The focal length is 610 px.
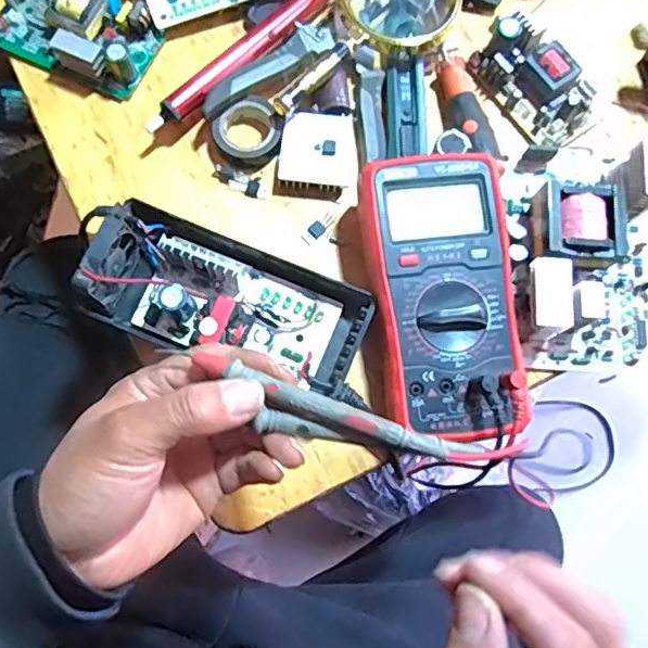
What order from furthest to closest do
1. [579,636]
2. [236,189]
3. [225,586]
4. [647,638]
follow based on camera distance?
[647,638] > [225,586] > [236,189] > [579,636]

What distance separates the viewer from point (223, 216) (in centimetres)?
43.9

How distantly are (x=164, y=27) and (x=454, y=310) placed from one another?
308 mm

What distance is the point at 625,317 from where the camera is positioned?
1.397ft

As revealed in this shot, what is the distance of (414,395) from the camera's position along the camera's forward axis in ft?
1.23

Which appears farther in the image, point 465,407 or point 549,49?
point 549,49

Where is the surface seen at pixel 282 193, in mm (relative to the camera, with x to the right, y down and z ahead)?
(-30, -95, 445)

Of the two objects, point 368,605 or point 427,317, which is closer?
point 427,317

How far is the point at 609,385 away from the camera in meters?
1.00

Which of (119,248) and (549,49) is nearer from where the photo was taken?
(119,248)

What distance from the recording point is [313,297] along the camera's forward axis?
41.2 cm

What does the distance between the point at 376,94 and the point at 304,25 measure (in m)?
0.08

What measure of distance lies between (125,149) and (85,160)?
3.0 centimetres

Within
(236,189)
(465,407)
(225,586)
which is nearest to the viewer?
(465,407)

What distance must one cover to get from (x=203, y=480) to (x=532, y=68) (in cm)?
37.4

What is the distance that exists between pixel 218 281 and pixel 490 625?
26.0 centimetres

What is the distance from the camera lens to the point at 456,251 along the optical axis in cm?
38.9

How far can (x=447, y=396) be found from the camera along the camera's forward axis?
1.238ft

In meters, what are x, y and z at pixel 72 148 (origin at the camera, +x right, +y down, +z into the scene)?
(-0.185, -0.129, 0.445)

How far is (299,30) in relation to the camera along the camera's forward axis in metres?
0.45

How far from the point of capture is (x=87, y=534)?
0.878 feet

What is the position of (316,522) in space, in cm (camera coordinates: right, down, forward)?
(-1.1, 28.5, 87.4)

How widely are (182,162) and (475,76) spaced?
0.23 m
